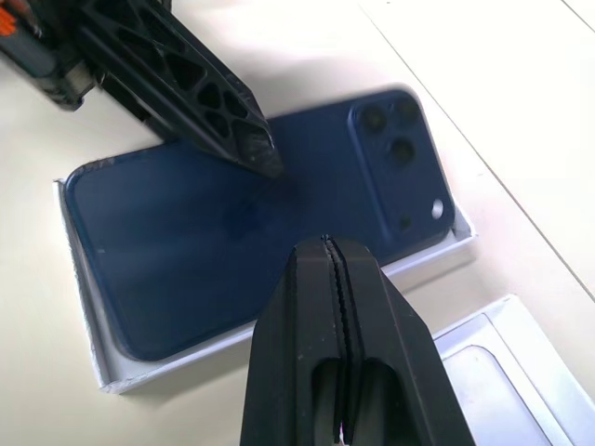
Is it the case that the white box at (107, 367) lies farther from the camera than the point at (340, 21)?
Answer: no
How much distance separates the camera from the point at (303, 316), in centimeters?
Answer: 6.2 cm
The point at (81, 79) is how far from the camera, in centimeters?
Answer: 10.7 cm
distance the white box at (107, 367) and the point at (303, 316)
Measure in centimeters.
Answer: 10.8 cm
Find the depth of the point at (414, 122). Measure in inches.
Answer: 7.0 in
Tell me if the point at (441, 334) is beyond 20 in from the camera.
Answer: no
